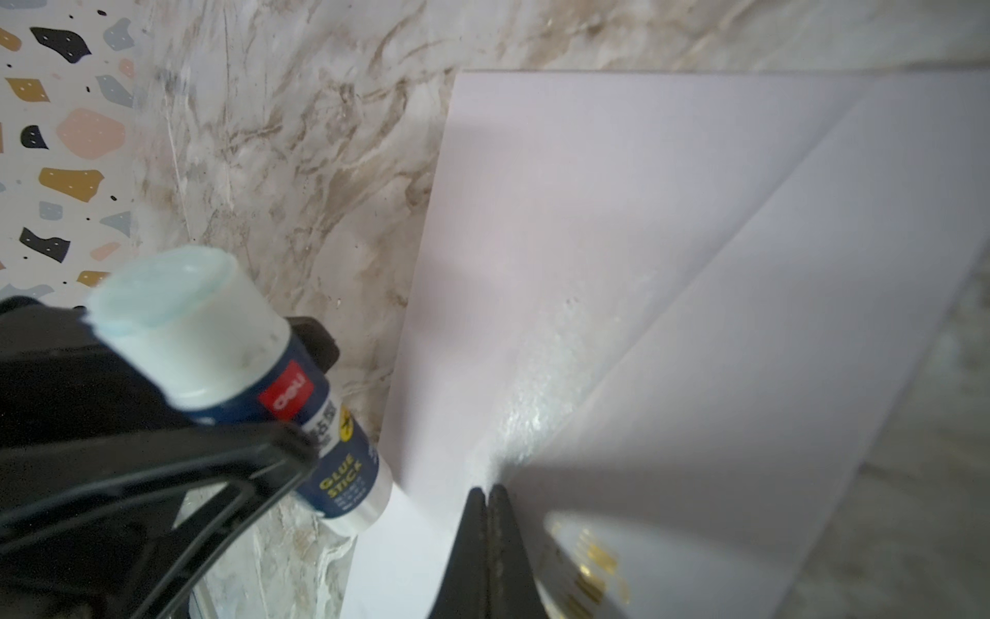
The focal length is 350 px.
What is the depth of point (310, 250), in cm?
16.3
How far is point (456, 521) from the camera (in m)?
0.110
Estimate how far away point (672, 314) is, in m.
0.072
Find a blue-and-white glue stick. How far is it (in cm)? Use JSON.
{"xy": [180, 312], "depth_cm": 5.8}
